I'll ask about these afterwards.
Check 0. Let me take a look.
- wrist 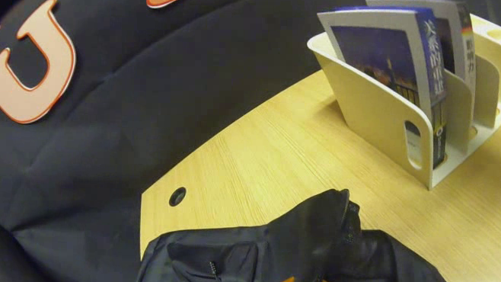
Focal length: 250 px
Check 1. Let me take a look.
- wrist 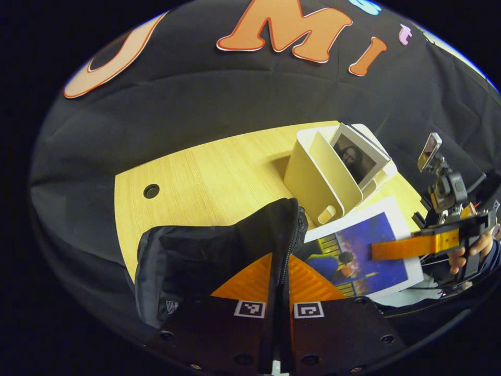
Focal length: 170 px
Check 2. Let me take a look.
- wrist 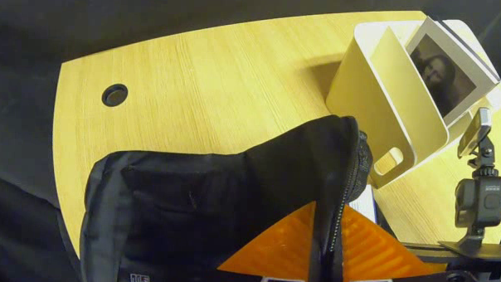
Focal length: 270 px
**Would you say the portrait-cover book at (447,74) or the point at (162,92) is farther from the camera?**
point at (162,92)

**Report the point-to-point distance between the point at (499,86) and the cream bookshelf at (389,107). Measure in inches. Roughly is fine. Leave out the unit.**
13

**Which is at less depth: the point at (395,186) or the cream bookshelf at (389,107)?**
cream bookshelf at (389,107)

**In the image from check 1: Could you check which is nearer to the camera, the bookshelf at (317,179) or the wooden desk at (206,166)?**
bookshelf

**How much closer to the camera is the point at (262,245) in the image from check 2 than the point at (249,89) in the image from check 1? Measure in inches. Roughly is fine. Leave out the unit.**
13

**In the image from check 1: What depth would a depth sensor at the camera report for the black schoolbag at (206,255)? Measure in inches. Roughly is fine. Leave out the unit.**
12

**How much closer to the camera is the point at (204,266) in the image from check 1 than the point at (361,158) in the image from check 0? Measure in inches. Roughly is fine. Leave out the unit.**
2

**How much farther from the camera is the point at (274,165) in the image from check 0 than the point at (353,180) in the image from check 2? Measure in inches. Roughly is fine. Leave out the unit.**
11

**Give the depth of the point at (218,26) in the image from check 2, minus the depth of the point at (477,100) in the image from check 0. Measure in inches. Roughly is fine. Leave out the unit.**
12

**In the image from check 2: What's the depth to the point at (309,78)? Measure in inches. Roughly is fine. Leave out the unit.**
20

